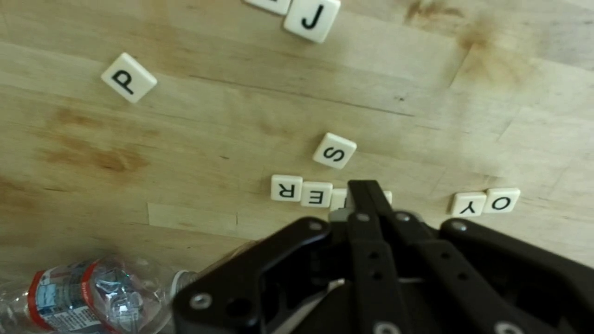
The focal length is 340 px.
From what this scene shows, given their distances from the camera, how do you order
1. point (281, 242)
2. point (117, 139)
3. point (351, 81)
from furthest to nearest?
1. point (117, 139)
2. point (351, 81)
3. point (281, 242)

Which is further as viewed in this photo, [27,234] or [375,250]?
[27,234]

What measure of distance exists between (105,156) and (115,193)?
0.101 ft

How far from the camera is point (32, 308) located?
215 mm

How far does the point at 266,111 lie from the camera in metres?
0.18

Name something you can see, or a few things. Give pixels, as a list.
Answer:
- clear bottle (93, 297)

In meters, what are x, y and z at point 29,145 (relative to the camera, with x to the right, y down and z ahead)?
(-0.152, -0.013, 0.192)

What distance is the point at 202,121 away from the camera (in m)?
0.18

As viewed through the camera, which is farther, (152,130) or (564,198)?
(564,198)

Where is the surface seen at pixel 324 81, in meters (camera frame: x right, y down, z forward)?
(0.012, -0.042, 0.165)

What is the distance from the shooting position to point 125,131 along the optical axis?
185 millimetres

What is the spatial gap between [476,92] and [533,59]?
0.088 ft

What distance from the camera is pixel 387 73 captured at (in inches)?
6.39

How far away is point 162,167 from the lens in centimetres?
20.2

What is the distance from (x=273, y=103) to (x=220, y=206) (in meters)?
0.09

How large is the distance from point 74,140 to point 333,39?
151mm

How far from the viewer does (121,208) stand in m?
0.23

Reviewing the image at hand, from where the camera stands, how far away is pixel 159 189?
8.41 inches
